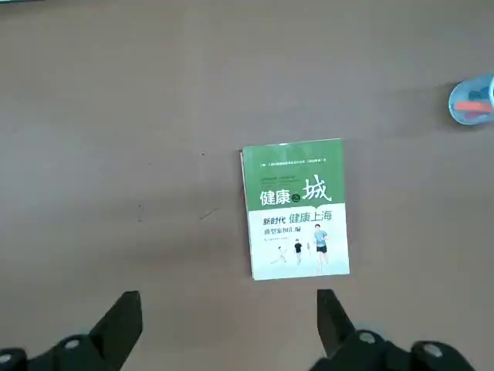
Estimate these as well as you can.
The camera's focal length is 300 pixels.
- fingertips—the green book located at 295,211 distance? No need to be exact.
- 38 cm from the fingertips.
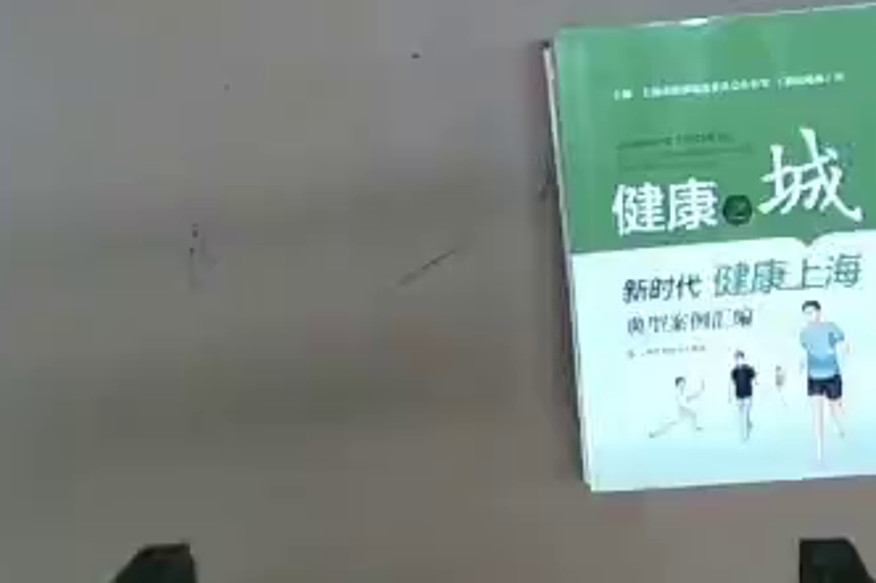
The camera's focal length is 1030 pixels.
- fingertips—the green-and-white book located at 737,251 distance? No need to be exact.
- 38 cm from the fingertips.
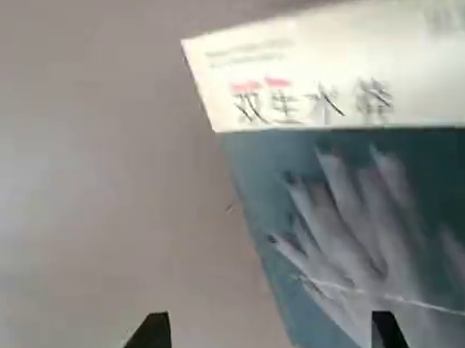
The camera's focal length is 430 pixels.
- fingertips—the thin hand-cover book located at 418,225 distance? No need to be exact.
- 8 cm from the fingertips.
